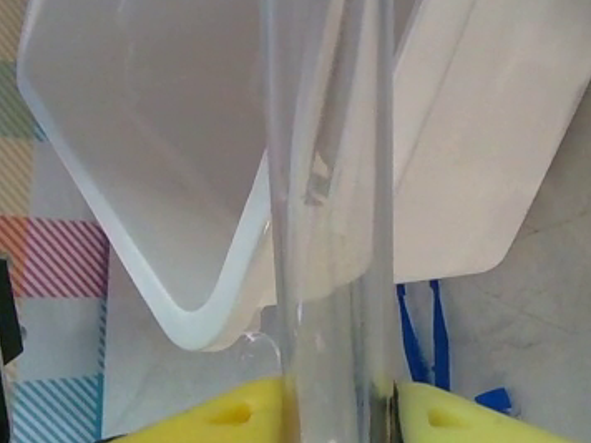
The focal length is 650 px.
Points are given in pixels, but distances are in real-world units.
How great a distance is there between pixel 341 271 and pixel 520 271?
267 mm

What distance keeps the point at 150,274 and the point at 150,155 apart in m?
0.12

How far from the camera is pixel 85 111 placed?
1.263 feet

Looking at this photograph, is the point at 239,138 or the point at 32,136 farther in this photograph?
the point at 32,136

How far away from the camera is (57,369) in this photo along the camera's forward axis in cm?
74.0

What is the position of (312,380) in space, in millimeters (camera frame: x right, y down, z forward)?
(2, 18, 77)

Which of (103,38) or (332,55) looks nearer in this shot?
(332,55)

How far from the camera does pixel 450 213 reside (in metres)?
0.27

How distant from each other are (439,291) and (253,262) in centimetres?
18.3

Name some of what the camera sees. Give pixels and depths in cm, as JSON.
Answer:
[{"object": "capped test tube", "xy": [326, 102], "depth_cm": 6.7}]

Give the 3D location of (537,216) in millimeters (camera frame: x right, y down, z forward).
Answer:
(117, -2, 311)

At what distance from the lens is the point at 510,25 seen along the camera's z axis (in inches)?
8.93

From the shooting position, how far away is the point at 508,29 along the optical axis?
0.23 m

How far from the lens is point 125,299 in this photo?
0.69 metres

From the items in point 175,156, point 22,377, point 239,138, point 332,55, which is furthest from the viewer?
point 22,377

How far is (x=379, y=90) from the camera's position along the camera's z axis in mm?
69

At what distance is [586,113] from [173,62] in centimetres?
29.7

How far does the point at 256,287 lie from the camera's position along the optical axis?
201mm
